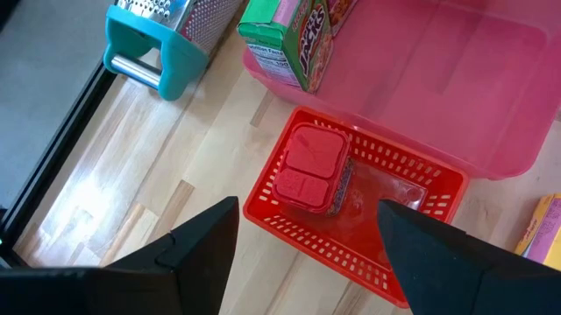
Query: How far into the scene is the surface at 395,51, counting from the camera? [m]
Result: about 0.31 metres
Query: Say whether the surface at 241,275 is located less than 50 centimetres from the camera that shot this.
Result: yep
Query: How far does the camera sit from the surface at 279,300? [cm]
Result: about 28 centimetres
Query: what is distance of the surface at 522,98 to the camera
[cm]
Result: about 26 centimetres
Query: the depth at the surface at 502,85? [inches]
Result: about 11 inches
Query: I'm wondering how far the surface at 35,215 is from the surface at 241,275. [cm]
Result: about 32 centimetres
